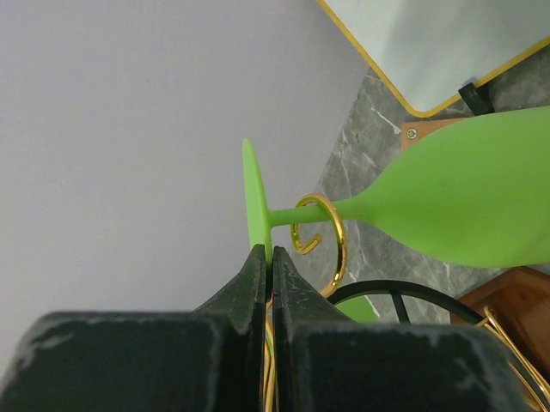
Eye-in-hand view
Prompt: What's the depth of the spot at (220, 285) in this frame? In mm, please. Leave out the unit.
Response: 664

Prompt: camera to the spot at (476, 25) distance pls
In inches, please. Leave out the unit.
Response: 11.1

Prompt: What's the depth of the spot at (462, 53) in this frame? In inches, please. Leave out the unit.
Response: 11.8

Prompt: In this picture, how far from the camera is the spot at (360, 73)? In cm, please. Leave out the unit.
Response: 45.8

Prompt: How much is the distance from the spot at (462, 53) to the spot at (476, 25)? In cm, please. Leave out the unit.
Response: 2.4

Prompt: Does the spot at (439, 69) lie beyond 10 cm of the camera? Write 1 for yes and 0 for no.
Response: 1

